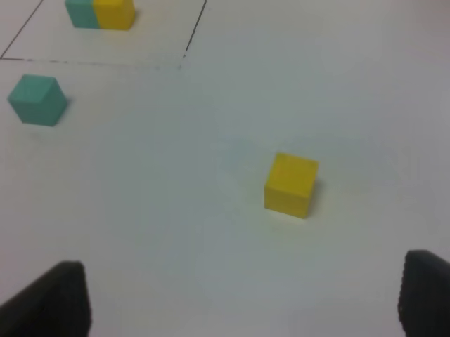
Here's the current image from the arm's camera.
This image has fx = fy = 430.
Operator: What depth does the camera see the yellow cube at <291, 184> at in mm?
Robot: 372
Operator: Can the hand, opened 20 mm, get around the yellow cube at <291, 184>? Reply YES or NO.
Robot: NO
Operator: dist the teal cube at <37, 99> to the yellow cube at <291, 184> in mm?
Robot: 282
